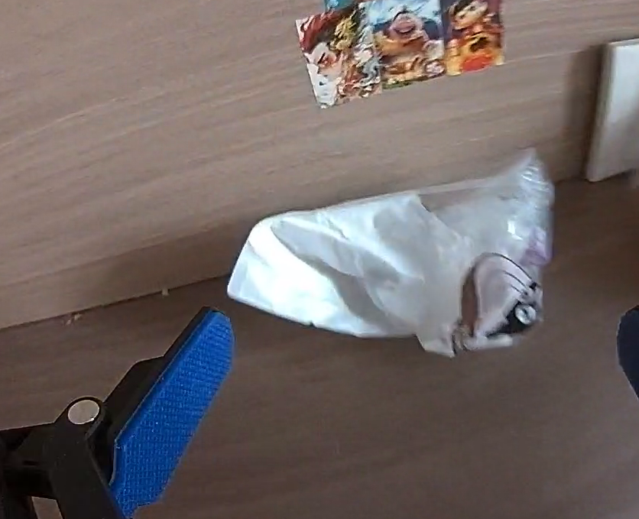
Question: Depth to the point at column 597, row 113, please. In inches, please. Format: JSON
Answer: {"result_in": 8.0}

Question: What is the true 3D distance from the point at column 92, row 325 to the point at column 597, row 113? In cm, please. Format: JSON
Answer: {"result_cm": 29.5}

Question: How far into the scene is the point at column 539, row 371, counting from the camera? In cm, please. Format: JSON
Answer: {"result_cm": 17.3}

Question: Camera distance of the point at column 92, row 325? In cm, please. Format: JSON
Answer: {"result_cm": 24.4}

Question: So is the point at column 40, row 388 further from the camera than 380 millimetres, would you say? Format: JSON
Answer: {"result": false}

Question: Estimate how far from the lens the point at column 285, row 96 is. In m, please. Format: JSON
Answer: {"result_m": 0.182}

